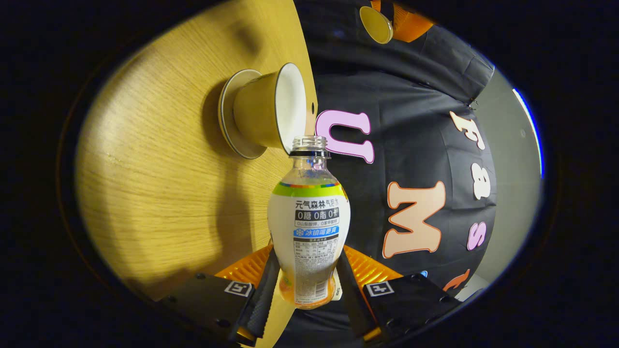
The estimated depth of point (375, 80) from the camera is 71 cm.
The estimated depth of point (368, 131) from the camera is 78 cm.
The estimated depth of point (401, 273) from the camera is 55 cm.
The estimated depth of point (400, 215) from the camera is 62 cm.
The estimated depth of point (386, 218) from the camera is 64 cm.
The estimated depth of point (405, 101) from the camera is 77 cm.
